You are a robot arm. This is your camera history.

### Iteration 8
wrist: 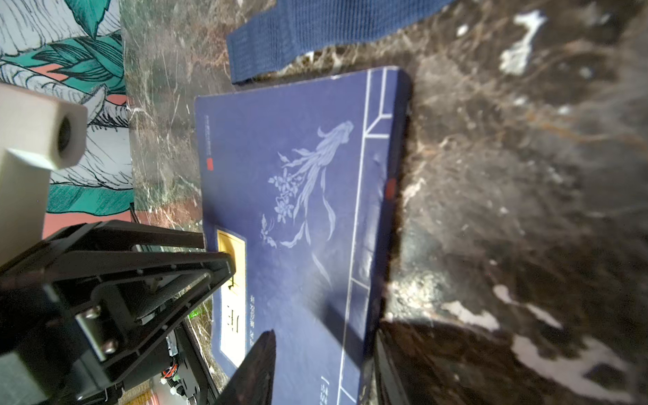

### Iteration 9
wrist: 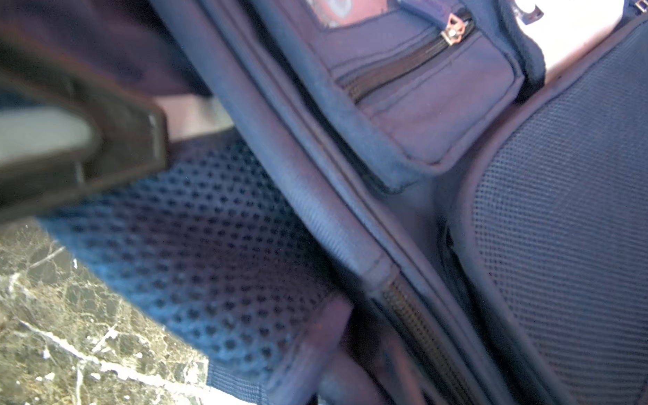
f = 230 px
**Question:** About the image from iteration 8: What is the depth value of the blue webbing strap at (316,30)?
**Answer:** 9.2 centimeters

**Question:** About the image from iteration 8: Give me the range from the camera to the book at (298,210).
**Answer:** 10.4 centimeters

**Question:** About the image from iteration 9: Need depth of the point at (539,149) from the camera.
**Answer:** 9.2 centimeters

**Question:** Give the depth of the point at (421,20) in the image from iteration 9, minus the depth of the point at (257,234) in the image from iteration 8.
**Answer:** -2.8 centimeters

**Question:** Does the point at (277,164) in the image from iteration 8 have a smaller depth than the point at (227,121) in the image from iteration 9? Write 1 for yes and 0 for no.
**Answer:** 0

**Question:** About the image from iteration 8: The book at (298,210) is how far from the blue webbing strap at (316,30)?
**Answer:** 6.8 centimeters

